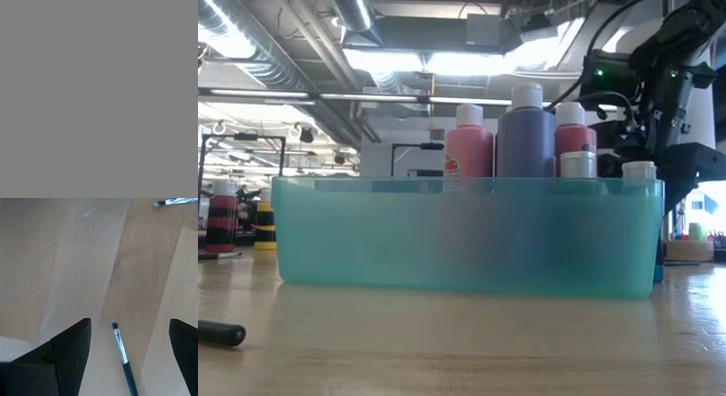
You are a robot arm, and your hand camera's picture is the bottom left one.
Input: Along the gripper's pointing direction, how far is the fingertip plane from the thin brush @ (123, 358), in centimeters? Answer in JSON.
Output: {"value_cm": 3.0}
